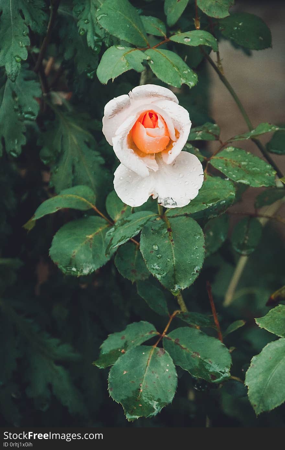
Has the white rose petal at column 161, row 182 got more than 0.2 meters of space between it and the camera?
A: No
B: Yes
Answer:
B
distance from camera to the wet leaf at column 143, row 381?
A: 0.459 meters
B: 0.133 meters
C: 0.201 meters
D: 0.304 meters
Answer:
A
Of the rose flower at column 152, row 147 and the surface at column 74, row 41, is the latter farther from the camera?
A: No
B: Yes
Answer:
B
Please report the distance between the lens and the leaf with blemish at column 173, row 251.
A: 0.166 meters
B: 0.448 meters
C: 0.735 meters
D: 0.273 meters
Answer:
B
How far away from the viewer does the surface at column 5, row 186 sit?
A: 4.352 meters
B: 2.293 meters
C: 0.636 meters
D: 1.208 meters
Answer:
C
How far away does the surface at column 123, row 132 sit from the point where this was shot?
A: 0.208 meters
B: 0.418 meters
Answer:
B
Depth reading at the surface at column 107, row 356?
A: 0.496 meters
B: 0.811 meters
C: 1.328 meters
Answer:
A
